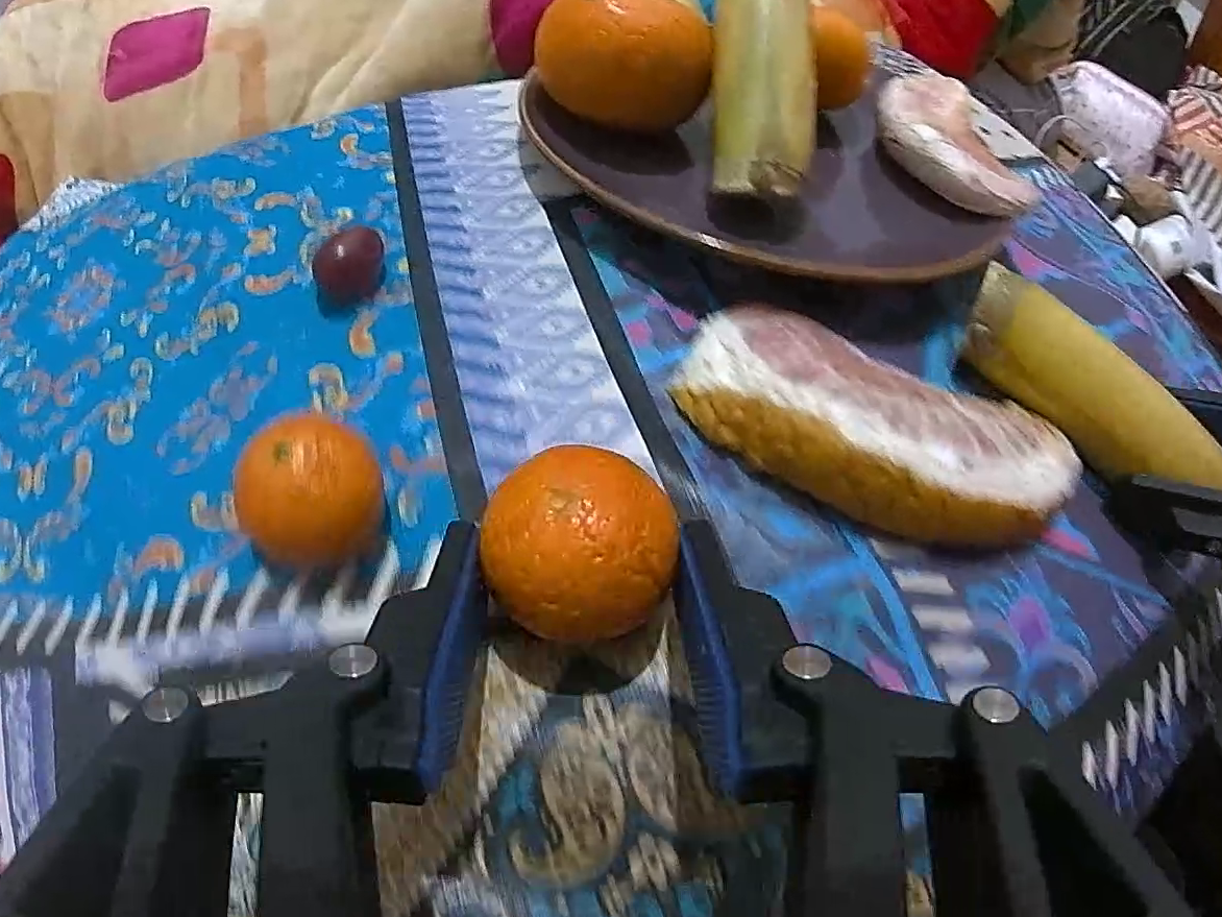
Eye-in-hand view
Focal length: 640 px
### Which way, left or right in the camera's view, would the pomelo wedge at (947, 145) move if kicked on the side turned toward the orange at (579, 541)?
Right.

### To set a block down between the orange at (579, 541) and the pomelo wedge at (947, 145) in the image, which side of the pomelo wedge at (947, 145) should it go on, left or right?
Left.

